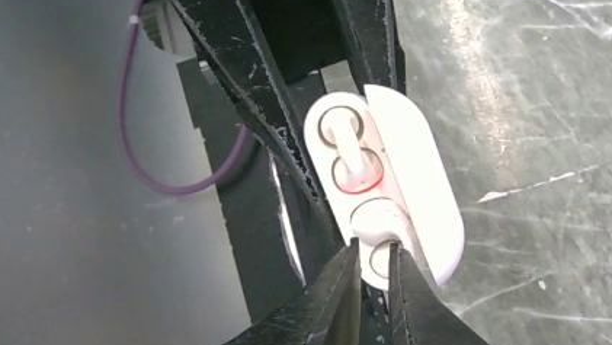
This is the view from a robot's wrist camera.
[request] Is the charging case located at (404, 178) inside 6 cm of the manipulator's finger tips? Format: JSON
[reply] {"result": true}
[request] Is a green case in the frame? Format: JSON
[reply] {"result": false}
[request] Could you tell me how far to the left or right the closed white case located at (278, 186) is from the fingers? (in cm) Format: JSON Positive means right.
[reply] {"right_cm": null}
